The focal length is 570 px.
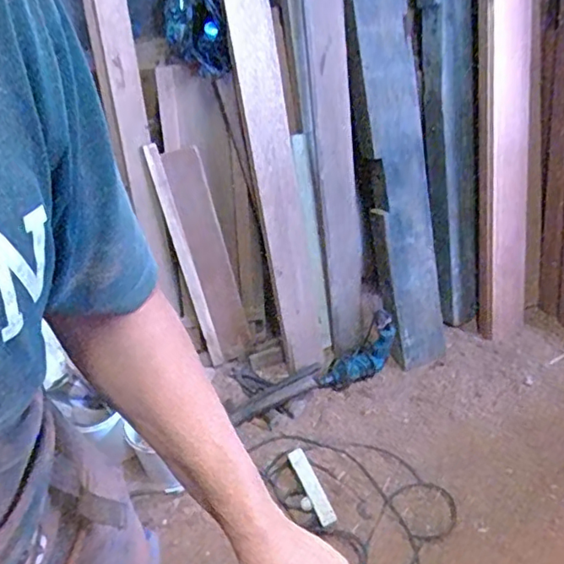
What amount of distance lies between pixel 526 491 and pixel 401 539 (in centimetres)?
35.4

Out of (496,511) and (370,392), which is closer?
(496,511)

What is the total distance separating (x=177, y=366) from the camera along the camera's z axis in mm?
447

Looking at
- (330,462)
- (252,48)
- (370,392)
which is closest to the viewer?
(252,48)

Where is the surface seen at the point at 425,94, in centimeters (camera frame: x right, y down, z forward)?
(40.6, -53.0, 160.1)

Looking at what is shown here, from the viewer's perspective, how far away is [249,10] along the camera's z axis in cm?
131.5

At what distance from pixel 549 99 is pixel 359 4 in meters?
0.629

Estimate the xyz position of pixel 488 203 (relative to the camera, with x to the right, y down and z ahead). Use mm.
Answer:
(626, -239, 1720)

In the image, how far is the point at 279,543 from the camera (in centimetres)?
42.3

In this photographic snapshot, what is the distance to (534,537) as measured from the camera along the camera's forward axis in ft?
4.425

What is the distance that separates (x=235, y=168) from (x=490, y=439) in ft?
3.291

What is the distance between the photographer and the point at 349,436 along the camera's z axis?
1.548 m

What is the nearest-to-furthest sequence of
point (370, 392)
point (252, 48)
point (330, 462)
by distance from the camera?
1. point (252, 48)
2. point (330, 462)
3. point (370, 392)

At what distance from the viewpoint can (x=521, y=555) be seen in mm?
1321

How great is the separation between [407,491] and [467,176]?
0.918 meters

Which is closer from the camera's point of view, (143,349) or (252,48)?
(143,349)

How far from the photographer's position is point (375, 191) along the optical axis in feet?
5.160

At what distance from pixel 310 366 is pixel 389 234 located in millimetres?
448

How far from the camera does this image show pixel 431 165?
1.676 metres

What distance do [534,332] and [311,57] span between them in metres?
1.072

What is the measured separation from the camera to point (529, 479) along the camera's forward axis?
1458 mm

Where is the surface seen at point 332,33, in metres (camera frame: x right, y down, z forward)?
(0.120, -0.596, 1.359)

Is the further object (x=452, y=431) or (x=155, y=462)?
(x=452, y=431)
